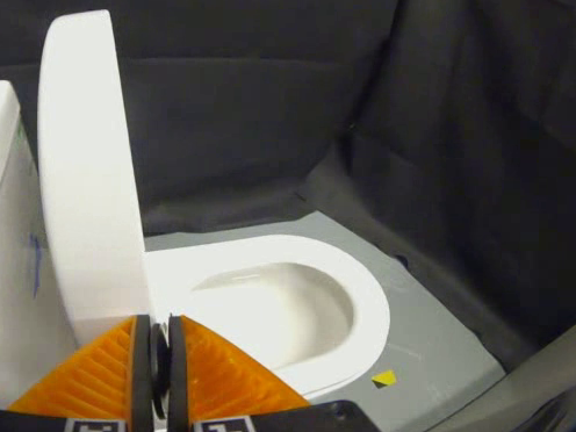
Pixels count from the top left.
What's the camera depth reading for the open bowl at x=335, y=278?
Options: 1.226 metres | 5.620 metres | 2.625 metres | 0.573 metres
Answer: 0.573 metres
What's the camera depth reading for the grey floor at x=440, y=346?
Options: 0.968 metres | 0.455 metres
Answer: 0.968 metres
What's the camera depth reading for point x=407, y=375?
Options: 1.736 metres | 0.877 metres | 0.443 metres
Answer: 0.877 metres
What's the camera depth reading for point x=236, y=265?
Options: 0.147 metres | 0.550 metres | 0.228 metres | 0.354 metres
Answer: 0.550 metres
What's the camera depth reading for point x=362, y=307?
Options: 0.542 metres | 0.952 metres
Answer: 0.542 metres
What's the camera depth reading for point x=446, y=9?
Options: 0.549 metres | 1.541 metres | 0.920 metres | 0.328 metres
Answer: 0.920 metres
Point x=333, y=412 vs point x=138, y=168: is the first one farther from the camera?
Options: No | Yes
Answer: No
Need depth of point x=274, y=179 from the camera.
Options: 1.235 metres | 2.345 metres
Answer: 1.235 metres
